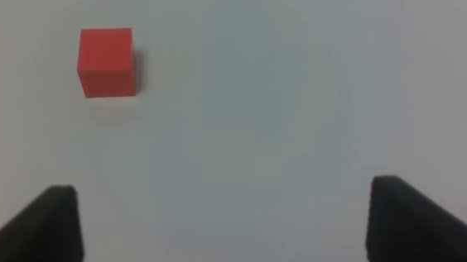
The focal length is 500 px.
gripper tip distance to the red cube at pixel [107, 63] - 27 cm
